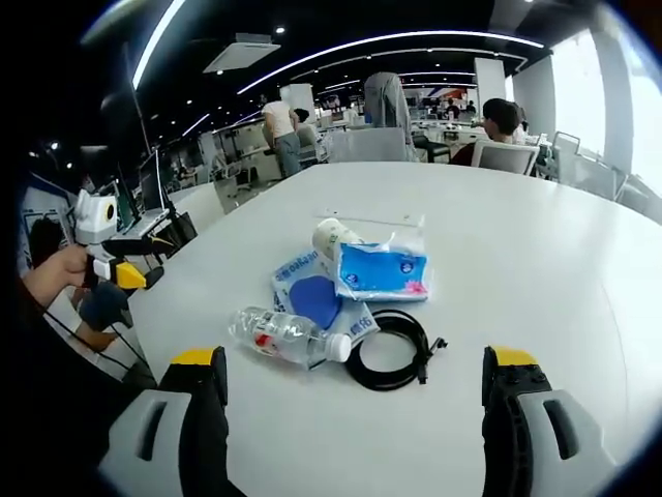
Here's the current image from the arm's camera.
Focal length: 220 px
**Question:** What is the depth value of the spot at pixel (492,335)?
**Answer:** 25.2 cm.

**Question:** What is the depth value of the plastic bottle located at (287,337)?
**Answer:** 25.2 cm.

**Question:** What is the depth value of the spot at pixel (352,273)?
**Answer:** 33.0 cm.

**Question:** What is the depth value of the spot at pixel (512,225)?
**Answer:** 45.9 cm.

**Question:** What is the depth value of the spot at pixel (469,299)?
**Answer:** 31.5 cm.

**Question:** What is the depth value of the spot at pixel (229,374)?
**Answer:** 26.4 cm.

